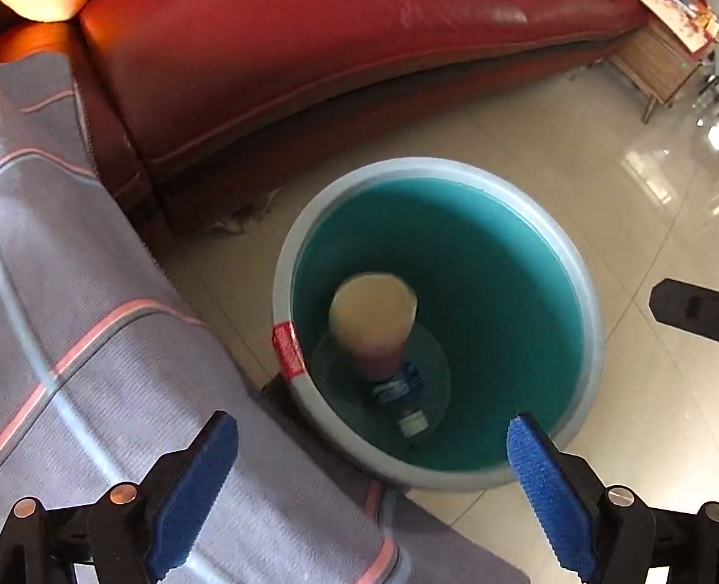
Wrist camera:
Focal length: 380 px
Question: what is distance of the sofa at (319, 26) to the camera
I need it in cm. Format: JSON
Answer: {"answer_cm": 38.2}

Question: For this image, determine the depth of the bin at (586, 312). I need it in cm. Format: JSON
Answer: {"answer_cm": 25.3}

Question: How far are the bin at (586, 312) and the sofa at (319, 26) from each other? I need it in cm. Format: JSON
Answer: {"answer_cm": 42.3}

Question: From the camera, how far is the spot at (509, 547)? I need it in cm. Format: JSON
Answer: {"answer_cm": 55.6}

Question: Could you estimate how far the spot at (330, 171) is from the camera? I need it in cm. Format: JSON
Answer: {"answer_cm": 78.6}

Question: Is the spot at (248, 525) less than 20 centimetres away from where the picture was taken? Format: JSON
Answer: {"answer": true}

